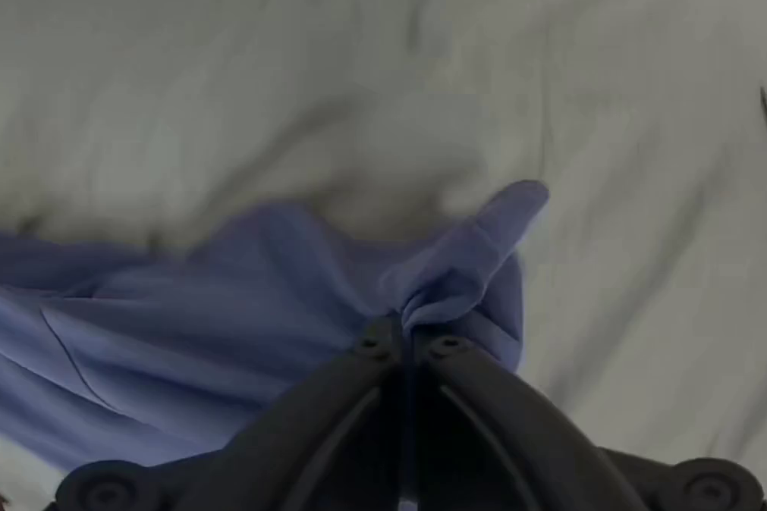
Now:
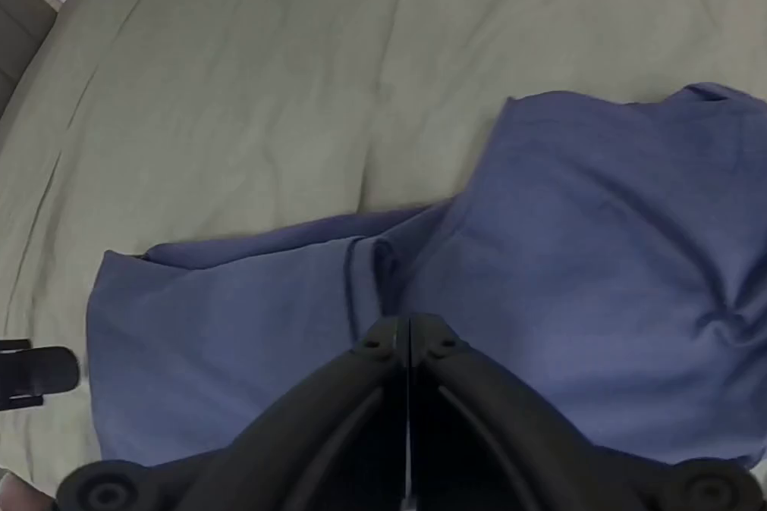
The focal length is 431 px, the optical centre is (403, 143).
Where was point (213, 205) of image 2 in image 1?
[45, 211]
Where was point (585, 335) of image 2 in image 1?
hidden
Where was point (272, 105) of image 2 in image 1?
[109, 123]
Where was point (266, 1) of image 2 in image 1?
out of view
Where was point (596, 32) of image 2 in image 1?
[407, 150]
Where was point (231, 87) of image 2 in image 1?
[85, 87]
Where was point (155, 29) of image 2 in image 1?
out of view
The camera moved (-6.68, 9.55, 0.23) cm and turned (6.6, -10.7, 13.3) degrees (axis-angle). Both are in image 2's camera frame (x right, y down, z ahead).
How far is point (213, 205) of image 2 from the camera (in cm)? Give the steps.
Match in image 1: (45, 211)
Lens distortion: too large to triangulate
Estimated depth ~ 28.8 cm
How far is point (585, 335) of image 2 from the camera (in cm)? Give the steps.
Match in image 1: hidden, so can't triangulate
Estimated depth ~ 14.0 cm
